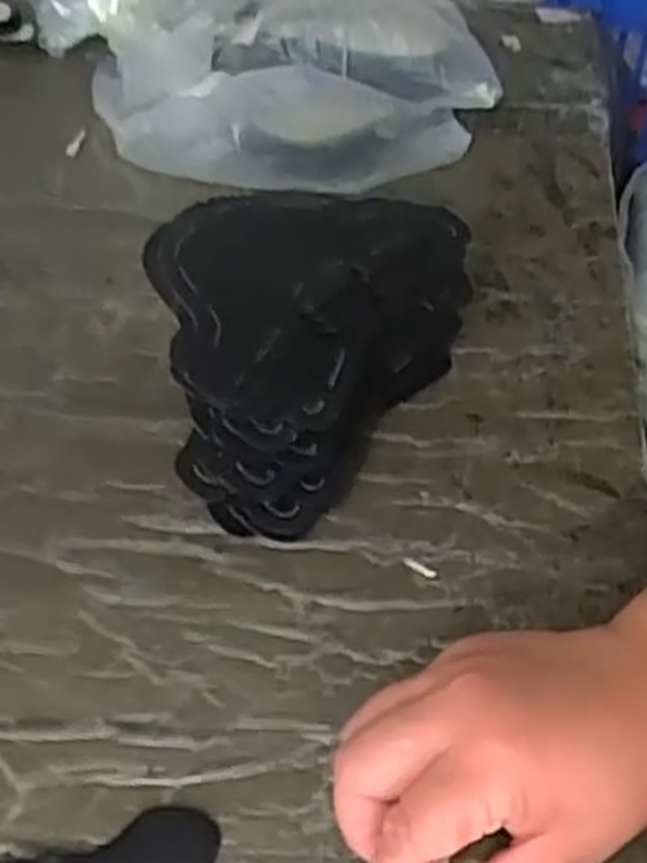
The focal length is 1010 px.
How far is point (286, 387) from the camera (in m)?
0.425
